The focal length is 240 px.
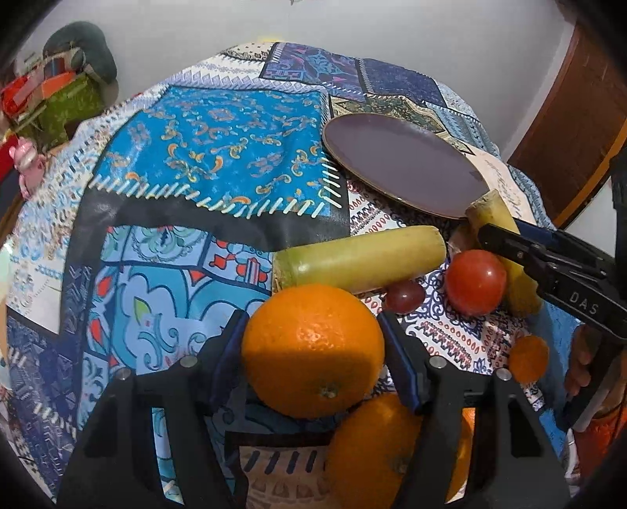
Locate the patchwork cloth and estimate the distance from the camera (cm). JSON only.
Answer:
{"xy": [204, 157], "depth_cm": 17.7}

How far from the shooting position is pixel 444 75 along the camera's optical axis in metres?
1.032

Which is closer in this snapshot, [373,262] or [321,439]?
[321,439]

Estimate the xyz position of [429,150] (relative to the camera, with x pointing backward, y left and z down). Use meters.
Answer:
(-0.262, -0.146, -0.130)

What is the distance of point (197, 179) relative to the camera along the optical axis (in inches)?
6.55

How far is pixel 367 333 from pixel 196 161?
0.180 metres

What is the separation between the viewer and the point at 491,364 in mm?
124

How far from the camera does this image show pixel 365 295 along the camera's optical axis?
0.145 metres

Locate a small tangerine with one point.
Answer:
(528, 358)

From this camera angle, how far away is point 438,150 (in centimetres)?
26.3

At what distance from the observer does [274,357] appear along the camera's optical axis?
7.9cm

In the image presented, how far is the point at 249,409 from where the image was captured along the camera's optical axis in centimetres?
9.4

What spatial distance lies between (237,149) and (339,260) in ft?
0.469

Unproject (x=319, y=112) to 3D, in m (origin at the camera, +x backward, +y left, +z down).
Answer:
(-0.255, -0.006, -0.168)

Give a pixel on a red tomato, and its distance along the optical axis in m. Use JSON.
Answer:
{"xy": [475, 282], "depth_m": 0.128}

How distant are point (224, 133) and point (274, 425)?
23.1 cm

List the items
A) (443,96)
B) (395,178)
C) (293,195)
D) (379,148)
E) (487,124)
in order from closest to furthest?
1. (293,195)
2. (395,178)
3. (379,148)
4. (443,96)
5. (487,124)

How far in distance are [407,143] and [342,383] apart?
10.89 inches

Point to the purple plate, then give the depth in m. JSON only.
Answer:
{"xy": [404, 172], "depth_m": 0.220}

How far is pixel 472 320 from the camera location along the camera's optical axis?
0.142 m

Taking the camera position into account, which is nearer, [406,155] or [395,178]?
[395,178]

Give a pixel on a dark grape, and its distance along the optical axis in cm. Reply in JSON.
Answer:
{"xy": [404, 296], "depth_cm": 13.7}
